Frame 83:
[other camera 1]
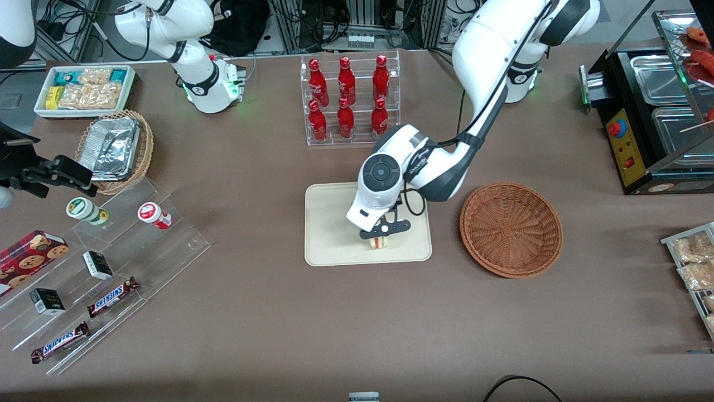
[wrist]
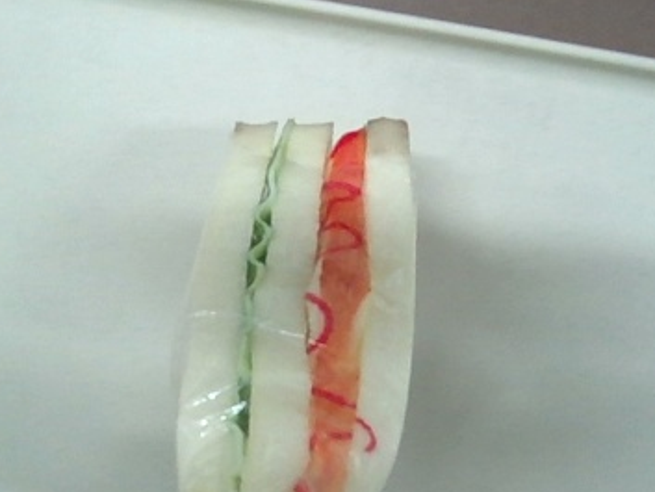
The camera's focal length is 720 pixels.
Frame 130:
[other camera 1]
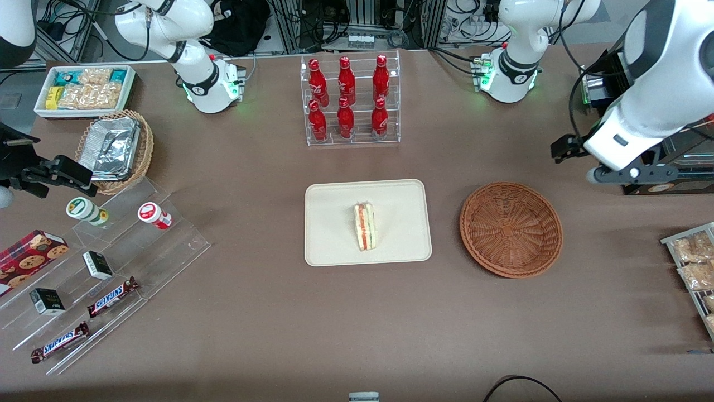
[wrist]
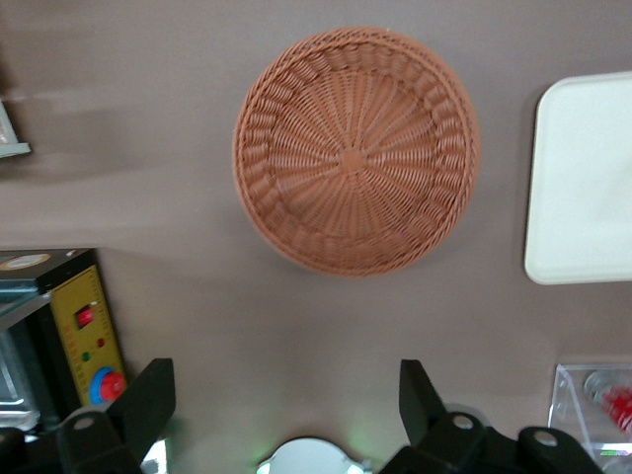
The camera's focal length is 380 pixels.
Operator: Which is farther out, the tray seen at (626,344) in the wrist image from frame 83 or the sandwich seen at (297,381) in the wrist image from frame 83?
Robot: It would be the tray.
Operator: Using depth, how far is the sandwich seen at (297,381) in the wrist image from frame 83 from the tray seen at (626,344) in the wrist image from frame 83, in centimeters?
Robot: approx 16.0 centimeters
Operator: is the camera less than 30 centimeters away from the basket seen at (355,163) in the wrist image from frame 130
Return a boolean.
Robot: false
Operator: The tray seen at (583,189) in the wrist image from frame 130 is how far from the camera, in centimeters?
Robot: I'd estimate 49.6 centimeters.
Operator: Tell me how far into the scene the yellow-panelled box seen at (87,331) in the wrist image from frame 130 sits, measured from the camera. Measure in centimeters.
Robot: Somewhere near 55.5 centimeters.
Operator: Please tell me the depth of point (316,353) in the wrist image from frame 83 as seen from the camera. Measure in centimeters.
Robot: 14.0 centimeters or so.
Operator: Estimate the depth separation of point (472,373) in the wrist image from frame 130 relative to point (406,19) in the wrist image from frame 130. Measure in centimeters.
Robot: 14.9 centimeters more distance.
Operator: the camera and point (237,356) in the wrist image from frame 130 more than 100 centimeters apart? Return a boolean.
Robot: false
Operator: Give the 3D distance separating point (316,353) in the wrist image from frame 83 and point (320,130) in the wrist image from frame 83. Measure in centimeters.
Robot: My estimate is 6.0 centimeters.
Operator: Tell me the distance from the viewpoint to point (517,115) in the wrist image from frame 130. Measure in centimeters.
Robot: Around 47.5 centimeters.
